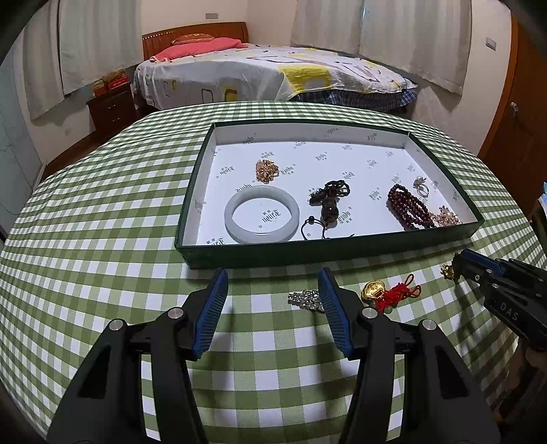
Input: how far apart the rhinestone clip near [306, 300] and the surface at [415, 152]
Answer in a sentence.
Output: That's roughly 30.8 centimetres.
Input: Camera distance of the red knot near [388, 292]? Tell me briefly.
Output: 14.1 centimetres or so.
Input: how far apart the bed near [274, 75] and the dark nightstand near [113, 108]
Tell me briefly.
Output: roughly 178.3 centimetres
Input: camera to the dark green box near [308, 253] distance pls
Tell me briefly.
Output: About 15.1 centimetres.
Input: What distance separates the rhinestone clip near [306, 300] from the camera? Tell me briefly.
Output: 14.5 centimetres.
